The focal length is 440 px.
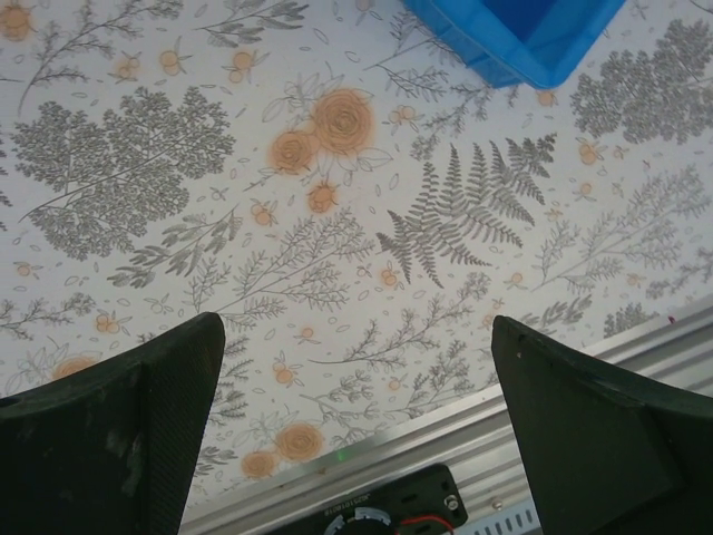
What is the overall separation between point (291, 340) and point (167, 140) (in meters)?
0.17

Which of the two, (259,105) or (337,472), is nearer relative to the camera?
(259,105)

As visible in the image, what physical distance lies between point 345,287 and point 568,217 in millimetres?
190

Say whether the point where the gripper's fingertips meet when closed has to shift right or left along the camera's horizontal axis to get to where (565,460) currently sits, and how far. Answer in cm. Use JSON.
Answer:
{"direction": "right", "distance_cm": 4.8}

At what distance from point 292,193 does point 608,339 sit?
0.31 meters

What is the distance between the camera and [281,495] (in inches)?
15.54

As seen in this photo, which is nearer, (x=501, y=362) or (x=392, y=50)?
(x=501, y=362)

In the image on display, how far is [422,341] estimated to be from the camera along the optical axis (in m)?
0.37

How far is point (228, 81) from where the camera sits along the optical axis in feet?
0.97

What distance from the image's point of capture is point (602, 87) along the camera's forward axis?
0.33 metres

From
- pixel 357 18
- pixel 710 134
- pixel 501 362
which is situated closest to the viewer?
pixel 501 362

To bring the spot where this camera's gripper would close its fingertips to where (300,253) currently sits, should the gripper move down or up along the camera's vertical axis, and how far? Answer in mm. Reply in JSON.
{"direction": "up", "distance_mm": 30}

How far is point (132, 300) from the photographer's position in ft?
1.08

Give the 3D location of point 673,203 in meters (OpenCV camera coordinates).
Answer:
(0.269, -0.054, 0.361)

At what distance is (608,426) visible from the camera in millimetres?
84

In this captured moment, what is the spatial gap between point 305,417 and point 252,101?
0.26 metres

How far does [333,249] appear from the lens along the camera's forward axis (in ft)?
1.10

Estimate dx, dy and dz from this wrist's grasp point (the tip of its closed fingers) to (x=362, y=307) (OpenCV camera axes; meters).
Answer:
(0.007, 0.012, 0.203)

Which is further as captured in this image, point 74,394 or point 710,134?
point 710,134

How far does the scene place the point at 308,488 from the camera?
0.40 meters

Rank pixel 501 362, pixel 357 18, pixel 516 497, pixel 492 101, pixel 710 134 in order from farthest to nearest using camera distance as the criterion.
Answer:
pixel 516 497, pixel 710 134, pixel 492 101, pixel 357 18, pixel 501 362

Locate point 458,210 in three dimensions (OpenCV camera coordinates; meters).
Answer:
(0.083, -0.045, 0.340)

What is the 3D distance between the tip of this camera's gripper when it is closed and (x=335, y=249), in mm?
191

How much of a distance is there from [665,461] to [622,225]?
34.6 cm

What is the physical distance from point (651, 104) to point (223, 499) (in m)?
0.48

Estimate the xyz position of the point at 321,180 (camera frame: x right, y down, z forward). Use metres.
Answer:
(-0.022, -0.065, 0.321)

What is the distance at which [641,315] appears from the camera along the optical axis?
1.268ft
